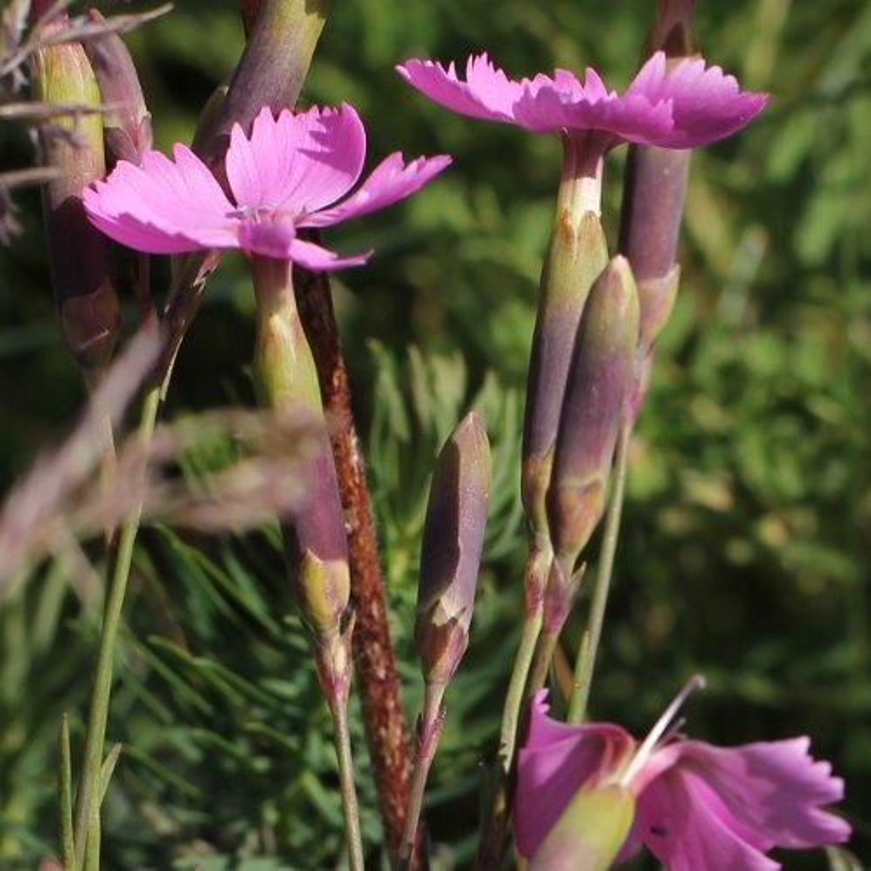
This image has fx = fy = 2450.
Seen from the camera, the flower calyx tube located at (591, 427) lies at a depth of 160 mm.
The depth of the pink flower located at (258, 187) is 158 mm.
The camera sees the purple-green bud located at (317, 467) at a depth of 160 mm.
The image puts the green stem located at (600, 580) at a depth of 174 mm.
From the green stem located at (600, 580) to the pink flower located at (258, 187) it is 38 mm.
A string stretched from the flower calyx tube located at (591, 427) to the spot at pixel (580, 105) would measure 21 mm.
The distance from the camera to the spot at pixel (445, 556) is 162 mm.
